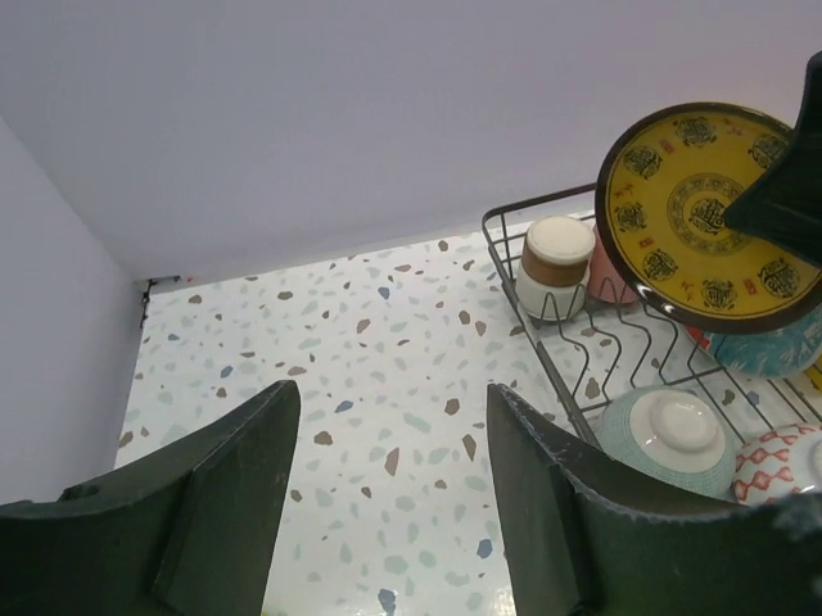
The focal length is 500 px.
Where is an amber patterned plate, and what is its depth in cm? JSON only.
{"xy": [672, 173], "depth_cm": 33.2}
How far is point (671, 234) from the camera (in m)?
0.340
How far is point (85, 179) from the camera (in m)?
0.544
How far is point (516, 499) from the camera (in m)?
0.108
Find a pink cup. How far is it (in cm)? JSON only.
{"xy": [604, 285], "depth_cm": 51.5}
